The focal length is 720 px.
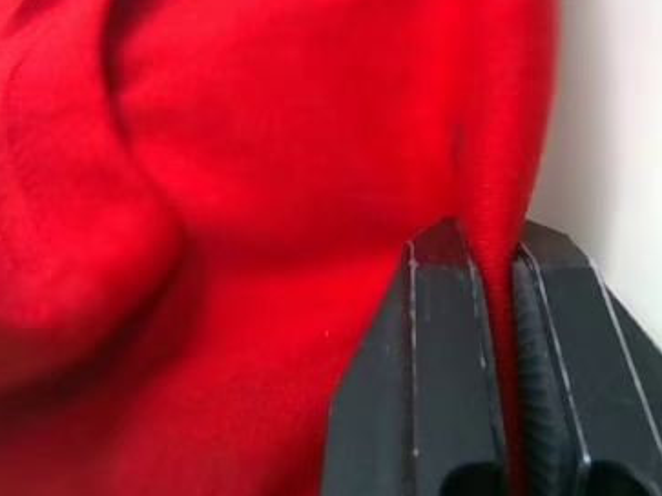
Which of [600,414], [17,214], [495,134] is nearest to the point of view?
[600,414]

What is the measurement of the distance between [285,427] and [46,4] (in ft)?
0.384

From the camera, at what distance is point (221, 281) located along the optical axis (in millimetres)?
118

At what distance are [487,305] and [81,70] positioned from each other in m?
0.099

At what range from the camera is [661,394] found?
0.061 metres

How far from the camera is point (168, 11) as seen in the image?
5.80 inches

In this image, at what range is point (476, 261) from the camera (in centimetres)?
7.9

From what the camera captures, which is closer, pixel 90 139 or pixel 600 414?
pixel 600 414

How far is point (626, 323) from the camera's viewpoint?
0.220ft

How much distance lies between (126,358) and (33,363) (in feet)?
0.044

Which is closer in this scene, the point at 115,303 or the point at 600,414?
the point at 600,414

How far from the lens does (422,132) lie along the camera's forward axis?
0.111 metres

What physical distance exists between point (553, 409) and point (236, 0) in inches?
4.10

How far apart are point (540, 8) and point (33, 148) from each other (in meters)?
0.092

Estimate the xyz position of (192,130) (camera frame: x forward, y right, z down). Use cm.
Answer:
(13.0, -2.5, -2.1)

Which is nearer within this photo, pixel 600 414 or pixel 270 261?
pixel 600 414

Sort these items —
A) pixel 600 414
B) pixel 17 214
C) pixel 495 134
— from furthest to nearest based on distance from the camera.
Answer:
pixel 17 214 > pixel 495 134 > pixel 600 414

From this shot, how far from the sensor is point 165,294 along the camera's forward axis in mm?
121

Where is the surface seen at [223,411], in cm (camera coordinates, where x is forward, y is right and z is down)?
(10.6, -1.5, 2.3)

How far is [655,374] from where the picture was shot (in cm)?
6.3

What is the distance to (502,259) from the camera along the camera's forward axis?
0.257 ft

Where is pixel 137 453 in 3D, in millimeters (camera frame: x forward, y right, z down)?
(112, -28, 30)

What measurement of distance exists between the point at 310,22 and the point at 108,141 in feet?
0.138
